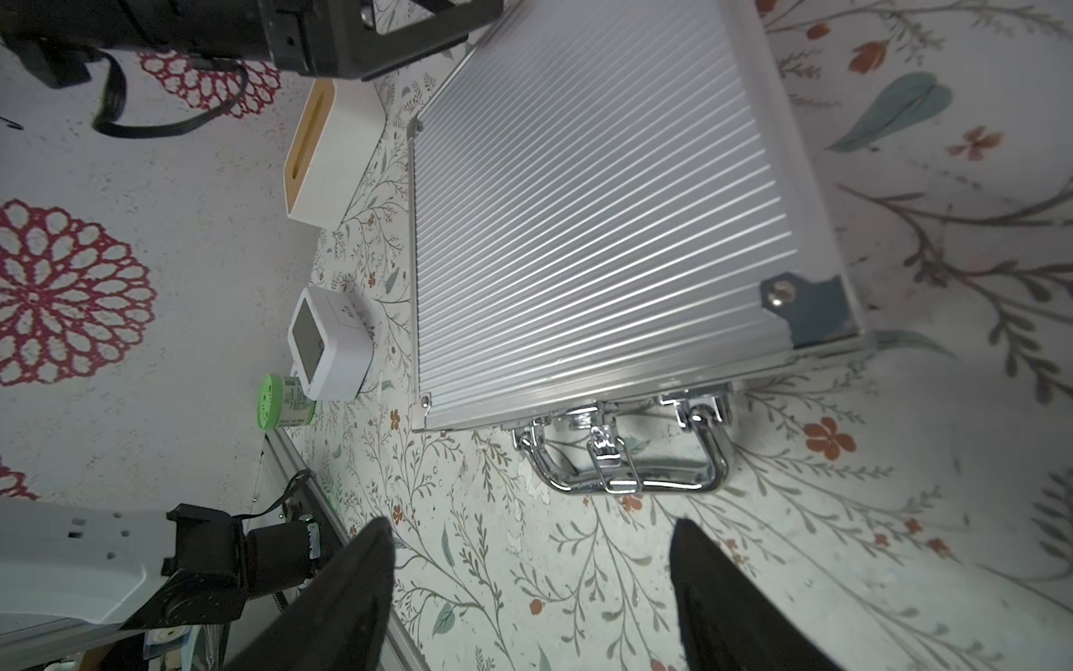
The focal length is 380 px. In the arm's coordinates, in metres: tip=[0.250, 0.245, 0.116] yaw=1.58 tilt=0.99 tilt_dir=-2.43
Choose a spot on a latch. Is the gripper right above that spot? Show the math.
Latch: at (609, 459)
Going straight down, the gripper lands at: (692, 494)
Gap right in the image: about -0.029 m
Gap up in the image: about 0.013 m
Image right, in the arm's axes = (cos(yaw), sin(yaw)) = (cos(1.58), sin(1.58)) = (-0.009, 1.000)
Image up, in the arm's axes = (-sin(yaw), cos(yaw)) = (-1.000, -0.009)
Move = gap right * image right + gap up * image up = -0.029 * (-0.009, 1.000) + 0.013 * (-1.000, -0.009) = (-0.013, -0.029) m
Goal = tip + move = (0.250, 0.245) + (-0.013, -0.029) = (0.237, 0.216) m
Length of the move = sqrt((-0.013)^2 + (-0.029)^2) = 0.032 m
Lined up (within 0.02 m)? 0.032 >= 0.02, so no
